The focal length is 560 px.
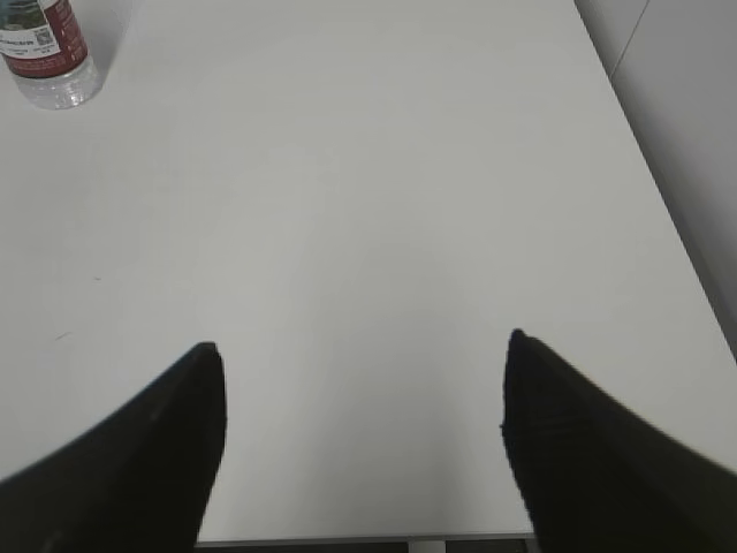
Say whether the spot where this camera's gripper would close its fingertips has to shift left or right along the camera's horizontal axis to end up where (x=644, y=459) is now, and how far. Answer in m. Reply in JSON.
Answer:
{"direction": "right", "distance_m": 0.037}

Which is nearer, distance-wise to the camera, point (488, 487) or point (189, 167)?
point (488, 487)

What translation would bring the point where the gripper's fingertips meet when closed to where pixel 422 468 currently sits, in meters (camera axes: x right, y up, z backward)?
(0.028, -0.087, -0.179)

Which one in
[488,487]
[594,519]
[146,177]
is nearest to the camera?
[594,519]

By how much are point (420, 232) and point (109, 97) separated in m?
0.268

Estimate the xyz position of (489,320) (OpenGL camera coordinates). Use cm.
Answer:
(7.4, -4.0, -35.3)

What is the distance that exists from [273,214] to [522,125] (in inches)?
8.48

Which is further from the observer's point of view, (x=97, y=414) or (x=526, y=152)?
(x=526, y=152)

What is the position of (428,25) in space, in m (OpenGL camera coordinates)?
(0.054, 0.214, -0.528)

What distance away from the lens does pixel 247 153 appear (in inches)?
16.60

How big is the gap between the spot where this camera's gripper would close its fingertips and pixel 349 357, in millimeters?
216

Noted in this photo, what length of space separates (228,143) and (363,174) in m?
0.105

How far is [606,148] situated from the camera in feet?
1.470

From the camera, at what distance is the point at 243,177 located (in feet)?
1.339

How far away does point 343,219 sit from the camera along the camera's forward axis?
39.3cm

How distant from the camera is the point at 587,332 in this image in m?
0.353

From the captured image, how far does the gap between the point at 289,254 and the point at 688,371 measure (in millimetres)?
256

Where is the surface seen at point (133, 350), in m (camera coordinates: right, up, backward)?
(-0.138, -0.055, -0.328)

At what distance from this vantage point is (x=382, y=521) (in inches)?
11.20

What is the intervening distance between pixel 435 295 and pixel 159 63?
1.006 ft

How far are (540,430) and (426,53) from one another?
45.6 cm

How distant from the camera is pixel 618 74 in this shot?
0.540 metres

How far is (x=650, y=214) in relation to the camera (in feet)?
1.351

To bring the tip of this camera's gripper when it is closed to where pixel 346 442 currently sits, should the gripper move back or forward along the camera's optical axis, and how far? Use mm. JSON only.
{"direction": "forward", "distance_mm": 185}

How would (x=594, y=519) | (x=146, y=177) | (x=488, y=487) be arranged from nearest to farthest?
1. (x=594, y=519)
2. (x=488, y=487)
3. (x=146, y=177)

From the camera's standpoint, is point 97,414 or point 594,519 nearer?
point 594,519

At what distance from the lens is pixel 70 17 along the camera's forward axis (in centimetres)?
39.3
